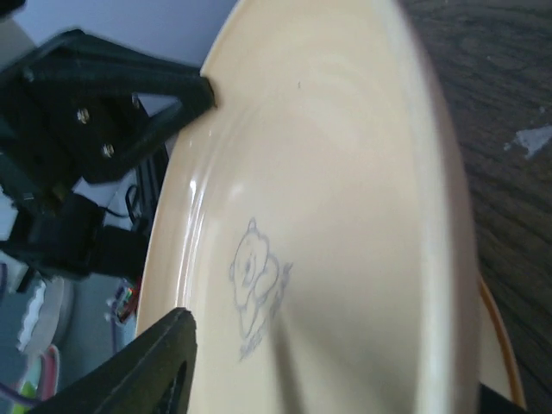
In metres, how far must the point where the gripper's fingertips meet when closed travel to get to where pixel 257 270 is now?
0.033

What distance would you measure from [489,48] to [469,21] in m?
0.028

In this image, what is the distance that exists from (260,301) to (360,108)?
0.242 ft

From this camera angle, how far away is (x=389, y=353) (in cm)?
7.0

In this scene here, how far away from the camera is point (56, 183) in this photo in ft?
0.568

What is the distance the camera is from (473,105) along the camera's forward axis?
188mm

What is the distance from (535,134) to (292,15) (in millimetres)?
135

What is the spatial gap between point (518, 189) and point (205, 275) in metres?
0.157

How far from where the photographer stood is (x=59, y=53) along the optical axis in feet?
0.525

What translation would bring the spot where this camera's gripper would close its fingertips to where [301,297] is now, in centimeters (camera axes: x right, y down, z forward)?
(0.6, -0.8, 0.5)

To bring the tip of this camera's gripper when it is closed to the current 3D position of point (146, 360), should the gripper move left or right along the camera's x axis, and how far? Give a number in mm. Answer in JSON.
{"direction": "left", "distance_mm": 26}

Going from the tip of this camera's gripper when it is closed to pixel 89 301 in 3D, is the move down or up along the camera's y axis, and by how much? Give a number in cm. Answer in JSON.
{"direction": "down", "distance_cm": 13.2}

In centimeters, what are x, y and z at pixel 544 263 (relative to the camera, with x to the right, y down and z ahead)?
(11.6, 2.4, 14.3)

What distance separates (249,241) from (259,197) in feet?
0.059

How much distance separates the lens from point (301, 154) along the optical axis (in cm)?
11.0

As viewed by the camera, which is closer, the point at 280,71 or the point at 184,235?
the point at 280,71

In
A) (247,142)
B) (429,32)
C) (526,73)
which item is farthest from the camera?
(429,32)

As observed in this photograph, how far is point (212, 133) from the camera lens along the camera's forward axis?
0.560 ft

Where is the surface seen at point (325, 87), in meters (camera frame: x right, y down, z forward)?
(0.015, -0.036, 0.100)

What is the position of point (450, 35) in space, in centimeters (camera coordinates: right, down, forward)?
(11.3, -11.0, 21.3)

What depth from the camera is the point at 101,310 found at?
531 millimetres

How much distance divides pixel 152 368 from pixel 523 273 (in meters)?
0.158

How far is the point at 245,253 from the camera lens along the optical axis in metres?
0.136

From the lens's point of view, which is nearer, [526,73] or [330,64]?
[330,64]

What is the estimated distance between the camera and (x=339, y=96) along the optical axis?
0.095 metres

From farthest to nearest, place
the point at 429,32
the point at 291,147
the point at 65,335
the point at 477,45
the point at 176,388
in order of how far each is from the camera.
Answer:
the point at 65,335, the point at 429,32, the point at 477,45, the point at 291,147, the point at 176,388

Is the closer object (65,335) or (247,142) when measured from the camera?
(247,142)
